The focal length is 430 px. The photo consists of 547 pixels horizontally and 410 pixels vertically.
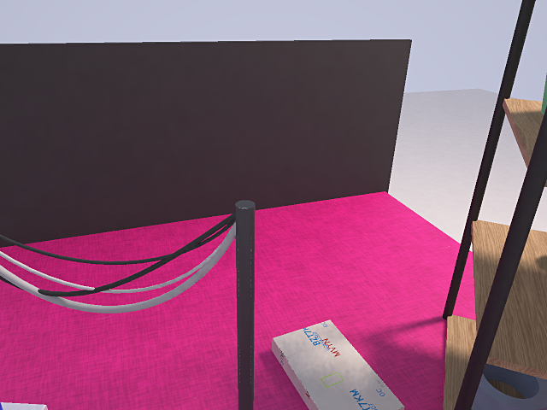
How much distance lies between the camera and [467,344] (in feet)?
2.516

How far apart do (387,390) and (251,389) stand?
0.232 m

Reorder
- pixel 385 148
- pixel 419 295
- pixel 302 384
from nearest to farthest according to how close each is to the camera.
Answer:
pixel 302 384 → pixel 419 295 → pixel 385 148

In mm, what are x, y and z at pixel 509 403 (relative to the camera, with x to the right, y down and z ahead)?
(326, 274, 601)

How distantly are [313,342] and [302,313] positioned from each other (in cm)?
11.2

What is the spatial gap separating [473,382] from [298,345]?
31.2 cm

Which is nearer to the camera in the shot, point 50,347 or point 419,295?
point 50,347

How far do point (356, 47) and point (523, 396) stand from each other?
33.87 inches

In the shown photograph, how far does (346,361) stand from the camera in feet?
2.294

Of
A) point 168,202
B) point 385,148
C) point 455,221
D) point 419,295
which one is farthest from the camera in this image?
point 455,221

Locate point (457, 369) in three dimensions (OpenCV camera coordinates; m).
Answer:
(0.303, 0.271, 0.715)

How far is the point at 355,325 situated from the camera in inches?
32.24

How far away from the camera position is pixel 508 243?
0.401 metres

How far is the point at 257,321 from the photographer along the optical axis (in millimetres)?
820

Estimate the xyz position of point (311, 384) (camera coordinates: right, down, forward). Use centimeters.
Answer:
(5.7, 27.1, 65.6)

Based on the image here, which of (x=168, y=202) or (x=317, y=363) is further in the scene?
(x=168, y=202)

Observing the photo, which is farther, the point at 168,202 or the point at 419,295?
the point at 168,202

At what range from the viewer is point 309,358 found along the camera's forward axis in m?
0.704

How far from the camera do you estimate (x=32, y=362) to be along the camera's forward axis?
71.7cm

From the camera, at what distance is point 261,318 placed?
82.9 cm

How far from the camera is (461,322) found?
81.8 centimetres

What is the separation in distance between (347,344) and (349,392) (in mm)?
98

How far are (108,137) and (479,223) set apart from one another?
80.2 centimetres
